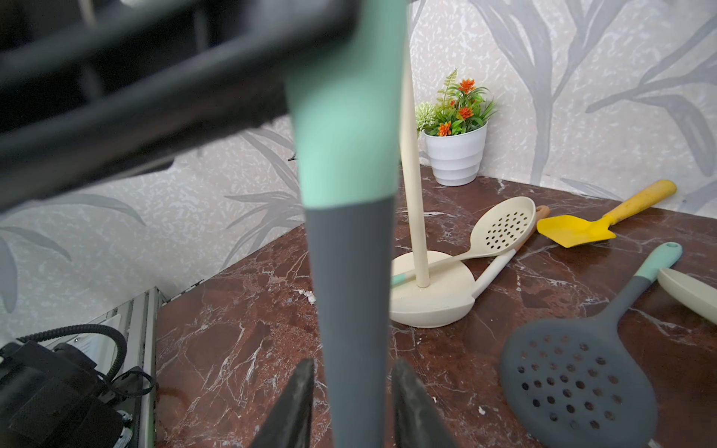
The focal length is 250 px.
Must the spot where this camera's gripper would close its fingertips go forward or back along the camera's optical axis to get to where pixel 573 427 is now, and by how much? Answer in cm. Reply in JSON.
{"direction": "forward", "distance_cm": 10.4}

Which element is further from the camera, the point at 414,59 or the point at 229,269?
the point at 414,59

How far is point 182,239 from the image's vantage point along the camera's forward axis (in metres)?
0.559

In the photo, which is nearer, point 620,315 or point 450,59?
point 620,315

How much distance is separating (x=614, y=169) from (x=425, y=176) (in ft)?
1.129

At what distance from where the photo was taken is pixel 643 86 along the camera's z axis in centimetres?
36.6

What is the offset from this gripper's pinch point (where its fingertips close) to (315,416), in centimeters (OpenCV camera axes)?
(-3.8, 14.0, 17.4)

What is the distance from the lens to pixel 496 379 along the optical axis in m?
0.256

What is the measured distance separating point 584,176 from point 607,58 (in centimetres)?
17.8

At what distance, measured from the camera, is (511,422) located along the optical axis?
0.744ft

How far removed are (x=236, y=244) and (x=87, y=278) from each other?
0.272m

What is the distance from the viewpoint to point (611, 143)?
0.417 m

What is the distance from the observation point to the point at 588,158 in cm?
44.9

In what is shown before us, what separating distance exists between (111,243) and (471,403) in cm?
64.8

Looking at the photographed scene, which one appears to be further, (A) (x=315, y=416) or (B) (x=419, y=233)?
(B) (x=419, y=233)

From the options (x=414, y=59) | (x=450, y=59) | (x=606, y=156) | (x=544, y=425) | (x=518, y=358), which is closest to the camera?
(x=544, y=425)

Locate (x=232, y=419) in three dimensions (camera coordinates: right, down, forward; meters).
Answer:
(-0.134, 0.207, 0.288)

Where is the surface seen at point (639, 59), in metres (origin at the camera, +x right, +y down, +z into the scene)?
(0.412, -0.221, 0.358)

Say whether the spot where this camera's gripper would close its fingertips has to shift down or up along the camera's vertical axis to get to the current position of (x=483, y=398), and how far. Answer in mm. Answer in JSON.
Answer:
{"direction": "down", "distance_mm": 107}

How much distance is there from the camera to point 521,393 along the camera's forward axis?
22.4 centimetres

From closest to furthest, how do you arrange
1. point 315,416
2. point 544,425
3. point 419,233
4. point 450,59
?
point 544,425 < point 315,416 < point 419,233 < point 450,59

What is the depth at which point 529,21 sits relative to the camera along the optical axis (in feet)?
1.417

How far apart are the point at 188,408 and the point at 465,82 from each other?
2.117ft

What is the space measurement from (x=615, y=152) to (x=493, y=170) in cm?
20.5

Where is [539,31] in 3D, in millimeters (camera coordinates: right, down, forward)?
(322, -307, 427)

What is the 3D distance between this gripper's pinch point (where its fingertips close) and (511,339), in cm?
23.1

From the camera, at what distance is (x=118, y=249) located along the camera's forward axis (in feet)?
1.644
